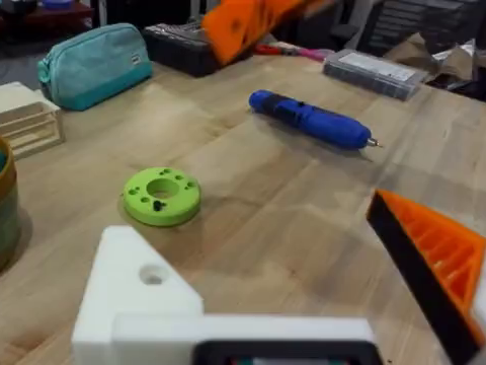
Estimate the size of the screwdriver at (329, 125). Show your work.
Real size ≈ 22.7 cm
Endpoints: (251, 95), (380, 146)
Size in the image = sqrt((380 - 251)^2 + (146 - 95)^2) = 139 px
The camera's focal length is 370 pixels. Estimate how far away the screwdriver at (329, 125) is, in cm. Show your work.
Depth = focal length * real size / size in the image = 370 * 22.7 / 139 = 60.4 cm
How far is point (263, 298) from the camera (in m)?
0.341
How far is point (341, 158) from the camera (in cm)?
55.3
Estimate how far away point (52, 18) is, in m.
1.389
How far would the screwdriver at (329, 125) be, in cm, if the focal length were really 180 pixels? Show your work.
Depth = focal length * real size / size in the image = 180 * 22.7 / 139 = 29.4 cm
